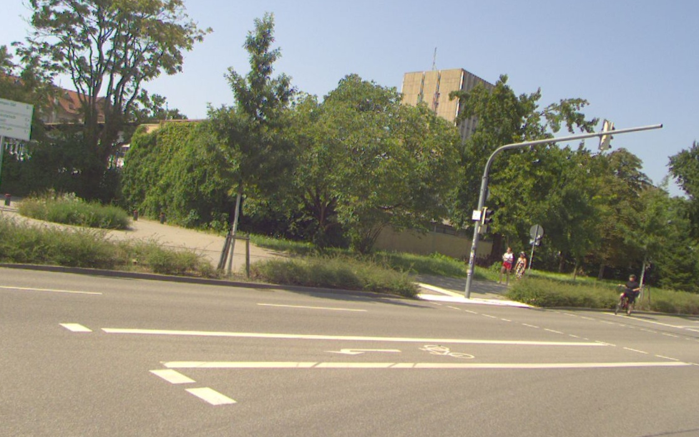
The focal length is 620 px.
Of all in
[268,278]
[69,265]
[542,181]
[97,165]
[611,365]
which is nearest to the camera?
[611,365]

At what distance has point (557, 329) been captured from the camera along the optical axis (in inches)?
627

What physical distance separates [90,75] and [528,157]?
3160 cm

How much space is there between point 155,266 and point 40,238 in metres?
2.62

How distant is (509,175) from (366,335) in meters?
28.0

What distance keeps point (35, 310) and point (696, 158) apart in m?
74.7

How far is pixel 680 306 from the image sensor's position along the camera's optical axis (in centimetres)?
3172

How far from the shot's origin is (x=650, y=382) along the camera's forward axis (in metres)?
9.52

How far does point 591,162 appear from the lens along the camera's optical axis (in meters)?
37.4

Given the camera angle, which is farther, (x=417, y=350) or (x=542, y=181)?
(x=542, y=181)

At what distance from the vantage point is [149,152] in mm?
37495

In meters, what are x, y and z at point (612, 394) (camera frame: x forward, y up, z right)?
(8.13, -2.24, 3.47)

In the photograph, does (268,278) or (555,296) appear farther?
(555,296)

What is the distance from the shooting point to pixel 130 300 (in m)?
10.6

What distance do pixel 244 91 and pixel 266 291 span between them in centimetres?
502

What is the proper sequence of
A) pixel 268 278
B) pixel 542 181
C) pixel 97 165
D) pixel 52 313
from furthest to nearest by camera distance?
1. pixel 97 165
2. pixel 542 181
3. pixel 268 278
4. pixel 52 313

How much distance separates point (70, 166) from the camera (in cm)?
4316

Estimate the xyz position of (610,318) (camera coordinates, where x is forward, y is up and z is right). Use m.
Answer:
(22.74, -3.54, 9.59)

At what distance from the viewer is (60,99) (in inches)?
1980

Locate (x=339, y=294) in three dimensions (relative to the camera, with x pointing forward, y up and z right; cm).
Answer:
(1731, -207, -29)

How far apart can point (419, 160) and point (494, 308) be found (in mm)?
11178

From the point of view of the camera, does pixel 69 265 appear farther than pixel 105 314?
Yes

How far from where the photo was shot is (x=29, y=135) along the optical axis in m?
13.3
